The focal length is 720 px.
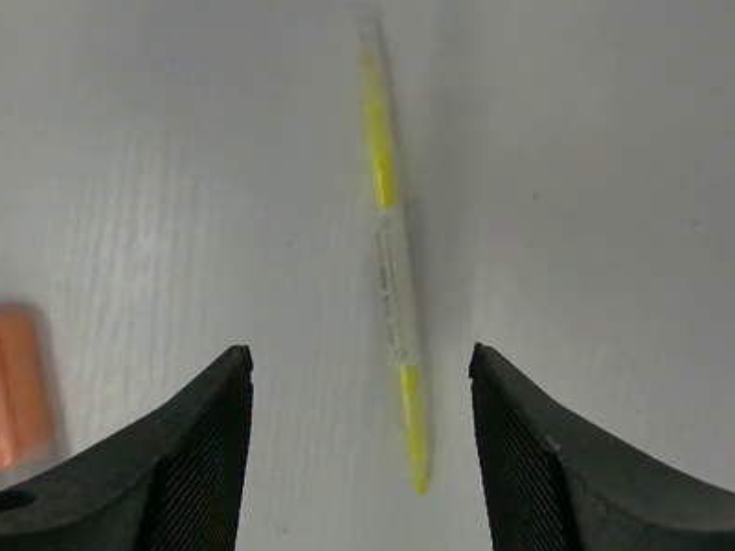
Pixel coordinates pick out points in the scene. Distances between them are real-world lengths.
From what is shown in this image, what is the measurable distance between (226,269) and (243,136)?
1.59 inches

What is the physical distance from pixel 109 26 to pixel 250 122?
1.94 inches

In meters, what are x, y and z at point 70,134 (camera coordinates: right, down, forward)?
(-0.089, -0.042, 0.213)

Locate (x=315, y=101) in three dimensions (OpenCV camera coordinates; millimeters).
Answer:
(-15, -51, 212)

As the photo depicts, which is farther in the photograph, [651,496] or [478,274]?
[478,274]

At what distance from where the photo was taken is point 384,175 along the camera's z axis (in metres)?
0.21

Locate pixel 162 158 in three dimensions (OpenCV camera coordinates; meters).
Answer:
(-0.061, -0.035, 0.214)

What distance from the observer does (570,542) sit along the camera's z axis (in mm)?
77

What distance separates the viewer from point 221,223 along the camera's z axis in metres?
0.22

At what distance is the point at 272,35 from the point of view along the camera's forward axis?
208 mm

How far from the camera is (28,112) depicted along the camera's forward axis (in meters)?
0.21

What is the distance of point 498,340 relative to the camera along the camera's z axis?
225 mm

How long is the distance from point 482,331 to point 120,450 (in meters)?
0.15

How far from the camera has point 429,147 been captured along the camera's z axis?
21.4 cm

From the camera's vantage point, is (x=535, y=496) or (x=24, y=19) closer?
(x=535, y=496)

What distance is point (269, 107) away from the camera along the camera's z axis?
212 millimetres

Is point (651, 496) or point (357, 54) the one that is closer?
point (651, 496)

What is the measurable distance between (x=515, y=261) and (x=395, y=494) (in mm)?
85

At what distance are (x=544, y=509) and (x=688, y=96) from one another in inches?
6.54

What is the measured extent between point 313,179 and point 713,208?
12.2 cm

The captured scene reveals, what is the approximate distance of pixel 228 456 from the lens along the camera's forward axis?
4.82 inches
